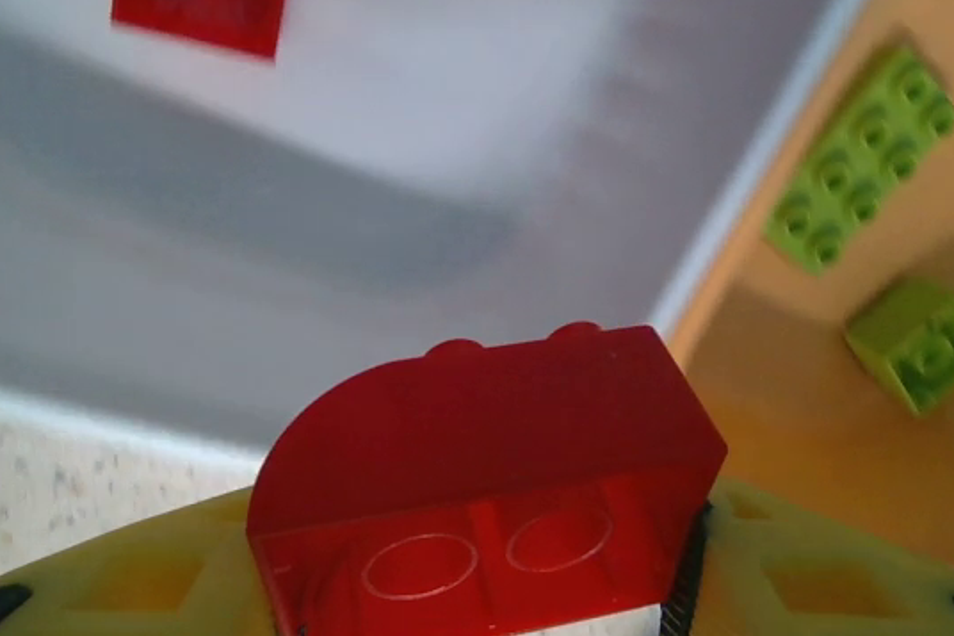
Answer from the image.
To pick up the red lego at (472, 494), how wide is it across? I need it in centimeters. 4.9 centimeters
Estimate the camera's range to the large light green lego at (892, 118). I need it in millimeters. 200 millimeters
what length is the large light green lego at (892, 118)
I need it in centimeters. 6.4 centimeters
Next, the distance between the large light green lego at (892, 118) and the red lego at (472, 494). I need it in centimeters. 18.9 centimeters
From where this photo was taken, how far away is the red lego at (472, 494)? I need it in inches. 2.8 inches
